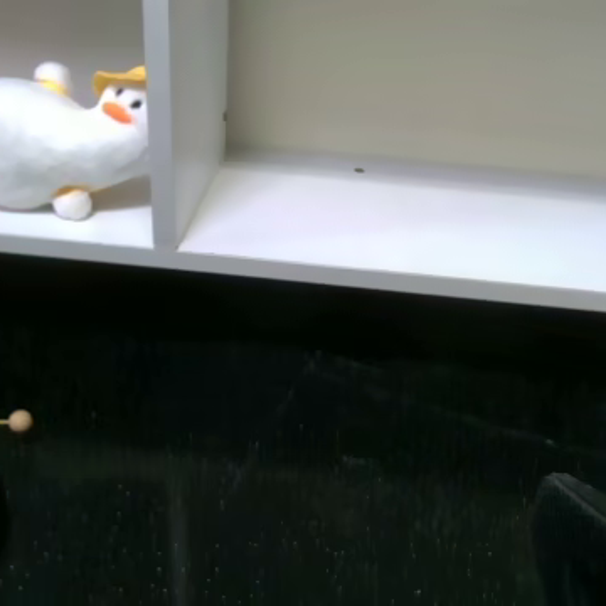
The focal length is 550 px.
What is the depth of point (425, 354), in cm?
39.4
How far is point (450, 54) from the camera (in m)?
0.417
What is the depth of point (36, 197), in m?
0.338
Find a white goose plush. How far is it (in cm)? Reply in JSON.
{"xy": [49, 150], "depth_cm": 32.1}
